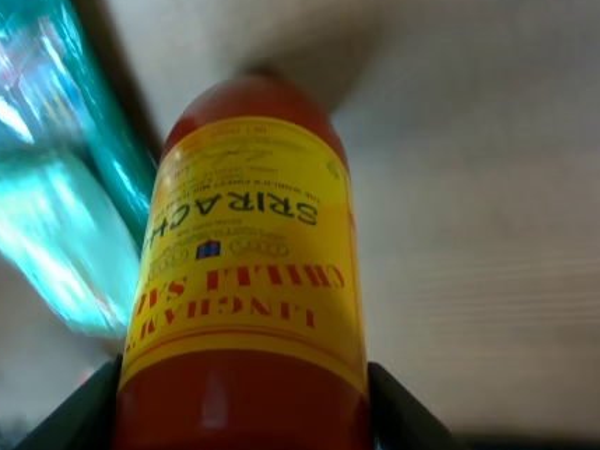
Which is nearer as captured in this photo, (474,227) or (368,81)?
(368,81)

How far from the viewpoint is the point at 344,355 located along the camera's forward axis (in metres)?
0.084

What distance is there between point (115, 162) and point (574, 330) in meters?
0.255

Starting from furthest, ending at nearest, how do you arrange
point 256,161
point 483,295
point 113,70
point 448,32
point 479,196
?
1. point 483,295
2. point 479,196
3. point 113,70
4. point 448,32
5. point 256,161

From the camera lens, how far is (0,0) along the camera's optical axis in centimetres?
14.8

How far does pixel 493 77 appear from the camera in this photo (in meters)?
0.166

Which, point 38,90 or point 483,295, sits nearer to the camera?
point 38,90

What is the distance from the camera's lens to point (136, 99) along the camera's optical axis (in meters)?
0.194

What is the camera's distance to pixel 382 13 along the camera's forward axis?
155 mm

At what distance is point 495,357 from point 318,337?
0.251 metres

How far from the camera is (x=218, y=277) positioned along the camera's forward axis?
0.270 ft

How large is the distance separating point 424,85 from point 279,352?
0.425 feet

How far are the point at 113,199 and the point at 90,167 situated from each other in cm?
2.3

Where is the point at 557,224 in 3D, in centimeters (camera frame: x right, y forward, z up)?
(11.0, 20.9, 0.0)

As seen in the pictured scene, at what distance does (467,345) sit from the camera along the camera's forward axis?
29.2 cm

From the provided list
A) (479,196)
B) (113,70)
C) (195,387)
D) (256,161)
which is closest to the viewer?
(195,387)

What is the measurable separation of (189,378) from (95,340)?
36.7cm

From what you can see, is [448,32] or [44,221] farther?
[44,221]

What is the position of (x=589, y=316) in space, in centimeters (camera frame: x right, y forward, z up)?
(14.8, 25.2, -4.7)

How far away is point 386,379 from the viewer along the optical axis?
0.086 m

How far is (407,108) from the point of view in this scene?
179 millimetres

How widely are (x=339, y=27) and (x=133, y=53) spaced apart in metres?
0.084

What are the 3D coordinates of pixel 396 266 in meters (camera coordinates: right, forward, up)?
(0.050, 0.247, -0.022)
